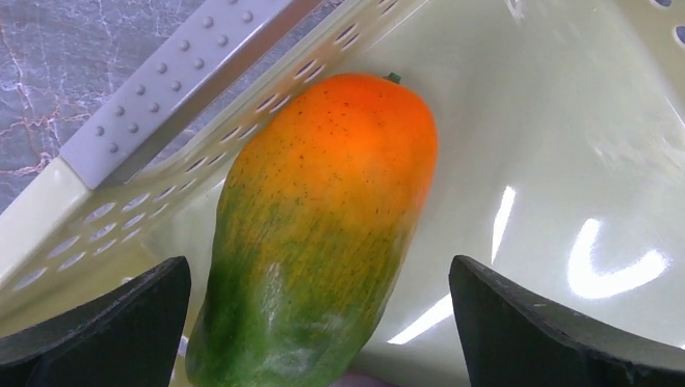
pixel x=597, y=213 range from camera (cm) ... 16.4
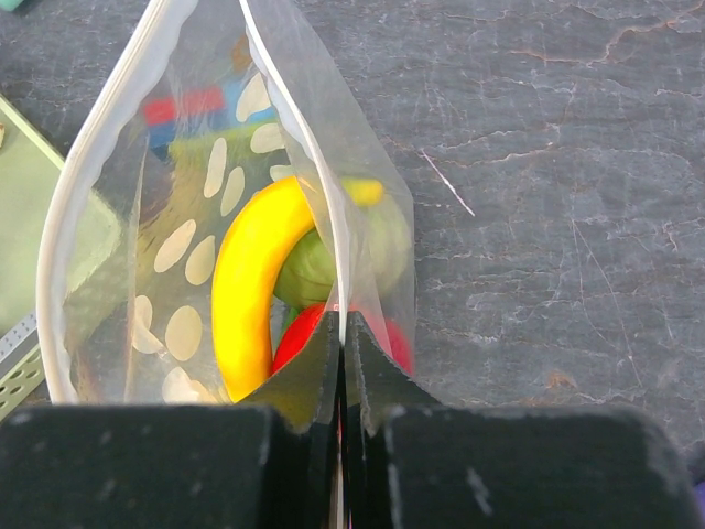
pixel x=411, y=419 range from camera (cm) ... 3.4
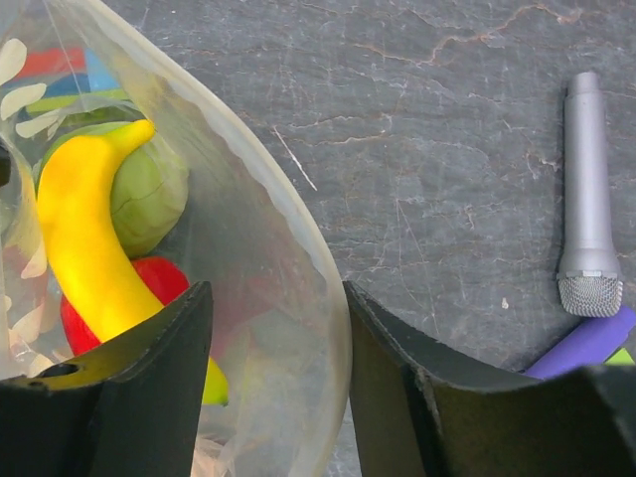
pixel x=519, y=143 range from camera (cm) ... 43.6
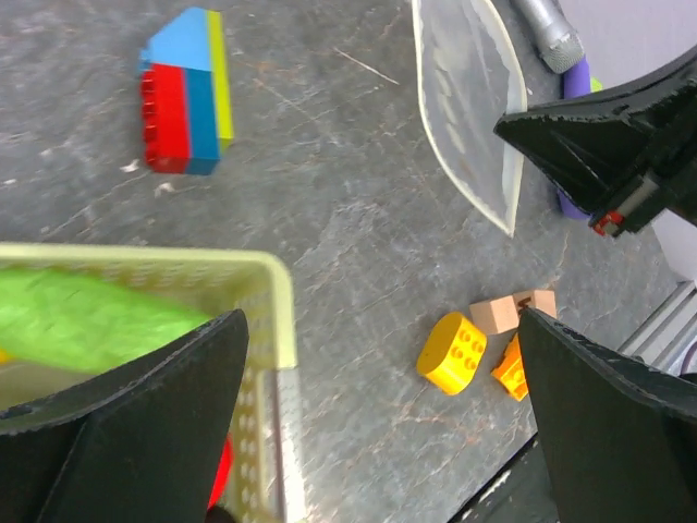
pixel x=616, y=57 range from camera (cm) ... 62.0
